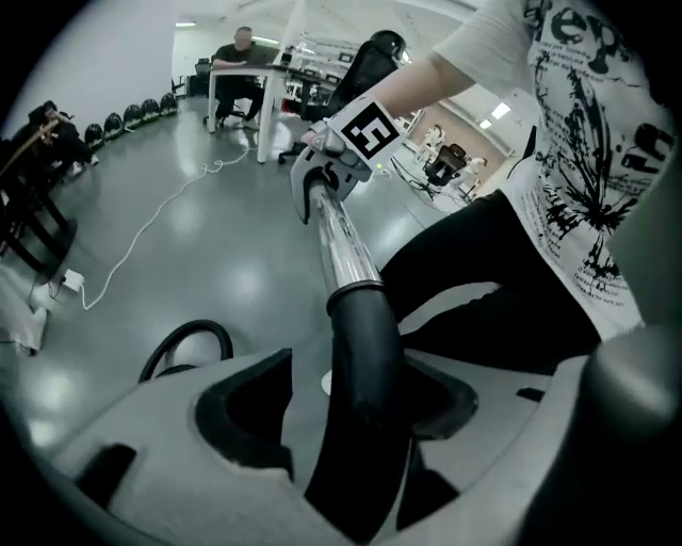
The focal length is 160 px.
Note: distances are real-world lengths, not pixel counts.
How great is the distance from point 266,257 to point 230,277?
0.683 ft

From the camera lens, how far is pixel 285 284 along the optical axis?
2.513 feet

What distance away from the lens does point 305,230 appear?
984 mm

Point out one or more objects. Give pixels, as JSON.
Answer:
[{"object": "black curved plastic handle", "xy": [368, 405]}]

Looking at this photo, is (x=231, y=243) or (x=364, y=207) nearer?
(x=231, y=243)

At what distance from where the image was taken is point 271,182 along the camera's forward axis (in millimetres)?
1080

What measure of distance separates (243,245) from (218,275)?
205mm

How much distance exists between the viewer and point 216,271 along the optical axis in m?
0.65

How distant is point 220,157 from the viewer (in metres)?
1.03

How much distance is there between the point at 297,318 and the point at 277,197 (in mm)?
841

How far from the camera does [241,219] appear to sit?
2.731ft

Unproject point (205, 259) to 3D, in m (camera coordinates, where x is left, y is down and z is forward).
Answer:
(0.664, -0.063, 0.644)

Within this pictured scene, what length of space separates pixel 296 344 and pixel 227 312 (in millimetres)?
330

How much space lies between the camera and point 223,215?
792mm

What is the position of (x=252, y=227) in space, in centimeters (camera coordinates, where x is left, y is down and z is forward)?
(51.4, -25.8, 83.7)

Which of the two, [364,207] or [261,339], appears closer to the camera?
[261,339]

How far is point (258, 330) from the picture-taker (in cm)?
61.7

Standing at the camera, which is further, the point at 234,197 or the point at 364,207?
the point at 364,207
